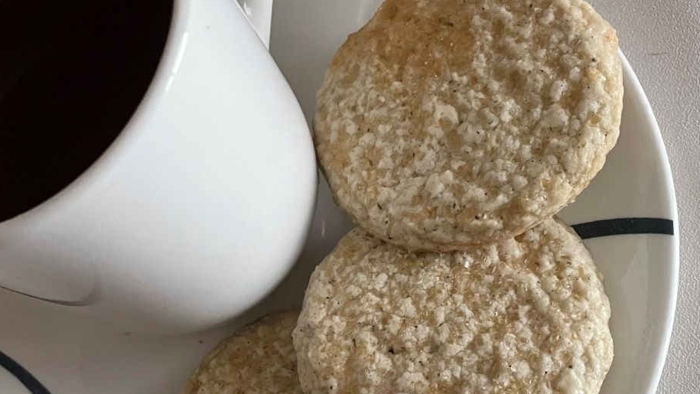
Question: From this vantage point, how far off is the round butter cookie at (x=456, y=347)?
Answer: approx. 22.6 cm

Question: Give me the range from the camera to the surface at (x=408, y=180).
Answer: approx. 23.4 cm

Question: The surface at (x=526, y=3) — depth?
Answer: approx. 23.6 cm

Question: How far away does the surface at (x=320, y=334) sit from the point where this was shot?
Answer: approx. 23.1 cm

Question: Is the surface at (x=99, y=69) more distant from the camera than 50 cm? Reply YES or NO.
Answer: NO

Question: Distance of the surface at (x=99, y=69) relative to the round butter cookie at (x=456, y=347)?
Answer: approx. 9.6 cm

